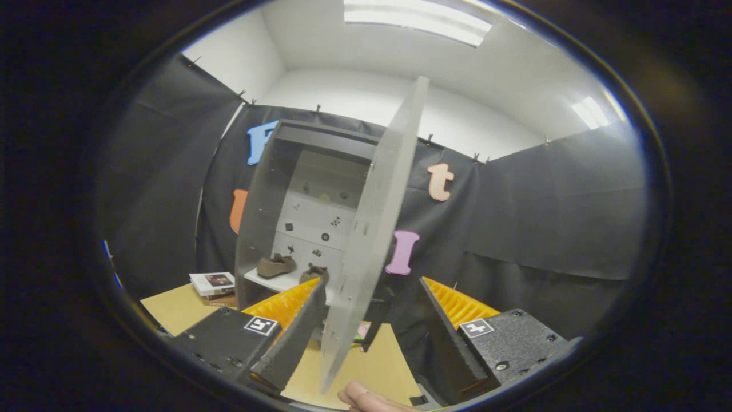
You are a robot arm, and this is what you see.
[request] How long would a straight line from point (319, 119) to point (481, 286) be (centimeters)? Return JSON.
[reply] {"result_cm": 156.9}
[request] I need the actual distance from point (509, 249) to point (418, 174), not the on-screen one. Give it in centimeters. Return JSON.
[reply] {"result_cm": 74.8}
[request] Given point (418, 174) and point (509, 249), return the one farther from the camera. Return JSON.
[reply] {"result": "point (418, 174)"}
[request] please estimate depth for point (528, 194)
Give it in centimeters. Return JSON.
[reply] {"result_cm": 70.9}
